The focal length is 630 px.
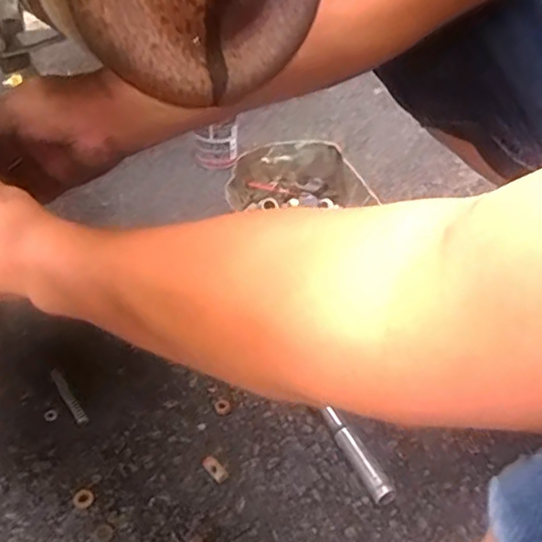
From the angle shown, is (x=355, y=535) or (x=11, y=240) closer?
(x=11, y=240)

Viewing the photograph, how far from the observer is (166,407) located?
569 millimetres

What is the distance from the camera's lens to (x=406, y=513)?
0.49 meters

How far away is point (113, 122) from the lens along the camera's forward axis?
16.62 inches

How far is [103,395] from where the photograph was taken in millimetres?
571

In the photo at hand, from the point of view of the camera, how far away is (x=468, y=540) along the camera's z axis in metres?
0.47

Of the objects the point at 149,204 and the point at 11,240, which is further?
the point at 149,204

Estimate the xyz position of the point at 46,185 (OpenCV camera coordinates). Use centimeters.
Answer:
(-17.3, -6.6, 47.7)

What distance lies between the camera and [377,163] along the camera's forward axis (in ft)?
3.11

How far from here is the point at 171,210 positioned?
0.83 m

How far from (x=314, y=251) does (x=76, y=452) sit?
39.2 centimetres

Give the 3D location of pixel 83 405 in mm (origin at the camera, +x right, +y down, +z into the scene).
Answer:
(-173, 124, 560)

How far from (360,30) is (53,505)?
41.4cm

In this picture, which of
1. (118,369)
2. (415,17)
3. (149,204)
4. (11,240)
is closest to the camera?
(11,240)

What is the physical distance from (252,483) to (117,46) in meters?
0.38

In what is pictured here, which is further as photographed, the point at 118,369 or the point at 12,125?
the point at 118,369

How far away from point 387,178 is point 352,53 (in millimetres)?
516

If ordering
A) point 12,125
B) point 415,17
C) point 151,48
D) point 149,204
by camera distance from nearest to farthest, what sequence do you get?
point 151,48 < point 415,17 < point 12,125 < point 149,204

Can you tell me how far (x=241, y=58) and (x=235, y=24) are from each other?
1.3 cm

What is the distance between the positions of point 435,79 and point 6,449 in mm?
453

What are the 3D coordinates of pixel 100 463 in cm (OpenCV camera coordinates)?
(-14.6, 16.4, 51.6)

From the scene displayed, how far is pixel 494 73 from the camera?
41.0 centimetres

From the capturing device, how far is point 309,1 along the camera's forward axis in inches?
10.45
